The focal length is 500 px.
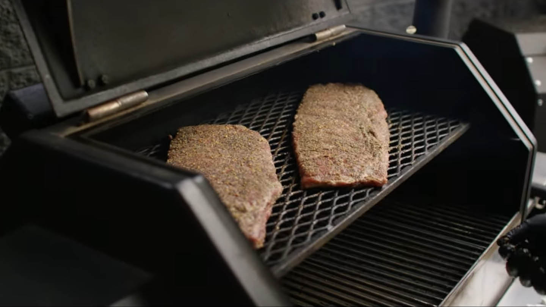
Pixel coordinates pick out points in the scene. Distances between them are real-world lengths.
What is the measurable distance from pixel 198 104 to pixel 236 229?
0.61 meters

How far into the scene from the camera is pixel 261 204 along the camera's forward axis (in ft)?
2.82

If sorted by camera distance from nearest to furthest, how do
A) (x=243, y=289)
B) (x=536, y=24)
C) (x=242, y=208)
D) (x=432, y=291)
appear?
(x=243, y=289), (x=242, y=208), (x=432, y=291), (x=536, y=24)

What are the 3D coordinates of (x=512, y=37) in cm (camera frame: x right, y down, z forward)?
(102, -50, 212)

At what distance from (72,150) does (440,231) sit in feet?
3.09

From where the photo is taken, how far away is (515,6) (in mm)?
2939

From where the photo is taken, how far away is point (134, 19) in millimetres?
973

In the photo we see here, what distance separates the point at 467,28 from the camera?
259 centimetres

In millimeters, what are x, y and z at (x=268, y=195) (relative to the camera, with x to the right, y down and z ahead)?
(-8, 76, 897)

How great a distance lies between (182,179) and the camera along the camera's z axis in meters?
0.66

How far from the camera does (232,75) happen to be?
3.54 feet

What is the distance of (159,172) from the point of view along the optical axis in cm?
69

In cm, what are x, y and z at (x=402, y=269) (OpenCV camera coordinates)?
(31, 28, 118)

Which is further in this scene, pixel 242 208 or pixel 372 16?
pixel 372 16

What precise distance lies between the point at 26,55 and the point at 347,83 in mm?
1031

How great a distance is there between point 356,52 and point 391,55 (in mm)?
108

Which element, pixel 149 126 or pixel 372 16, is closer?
pixel 149 126

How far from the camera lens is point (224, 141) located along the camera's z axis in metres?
1.10

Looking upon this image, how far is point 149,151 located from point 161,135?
0.22ft

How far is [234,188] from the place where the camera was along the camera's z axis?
0.90 meters

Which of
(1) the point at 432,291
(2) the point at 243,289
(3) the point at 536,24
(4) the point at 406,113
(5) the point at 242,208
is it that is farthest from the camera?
(3) the point at 536,24

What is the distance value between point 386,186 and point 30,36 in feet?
2.25

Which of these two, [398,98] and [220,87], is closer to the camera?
[220,87]
